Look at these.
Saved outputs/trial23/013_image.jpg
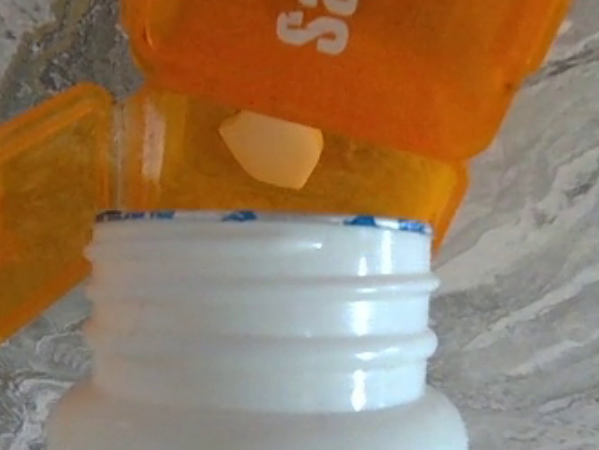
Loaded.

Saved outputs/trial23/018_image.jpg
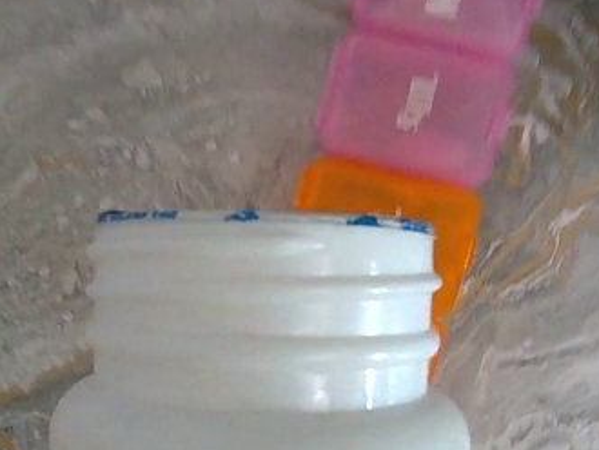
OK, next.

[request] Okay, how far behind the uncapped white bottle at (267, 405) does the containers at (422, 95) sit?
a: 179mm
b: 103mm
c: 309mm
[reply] b
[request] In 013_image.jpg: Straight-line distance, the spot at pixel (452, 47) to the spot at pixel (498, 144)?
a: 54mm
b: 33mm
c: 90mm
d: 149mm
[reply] b
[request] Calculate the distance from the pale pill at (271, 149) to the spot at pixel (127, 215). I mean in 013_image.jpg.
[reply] 19mm
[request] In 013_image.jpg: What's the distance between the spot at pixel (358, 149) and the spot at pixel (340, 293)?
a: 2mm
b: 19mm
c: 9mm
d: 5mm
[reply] b
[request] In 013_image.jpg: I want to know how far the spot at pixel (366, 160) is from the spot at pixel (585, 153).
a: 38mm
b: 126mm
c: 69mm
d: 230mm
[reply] a
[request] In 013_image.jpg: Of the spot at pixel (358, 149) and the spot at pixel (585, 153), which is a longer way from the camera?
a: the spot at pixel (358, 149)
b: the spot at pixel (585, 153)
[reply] b
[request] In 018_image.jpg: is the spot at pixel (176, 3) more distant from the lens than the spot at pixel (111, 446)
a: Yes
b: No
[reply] a
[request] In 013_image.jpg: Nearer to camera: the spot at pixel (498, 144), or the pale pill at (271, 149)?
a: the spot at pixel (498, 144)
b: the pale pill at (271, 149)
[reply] b
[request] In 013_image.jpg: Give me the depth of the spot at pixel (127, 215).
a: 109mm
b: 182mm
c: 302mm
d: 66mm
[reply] d
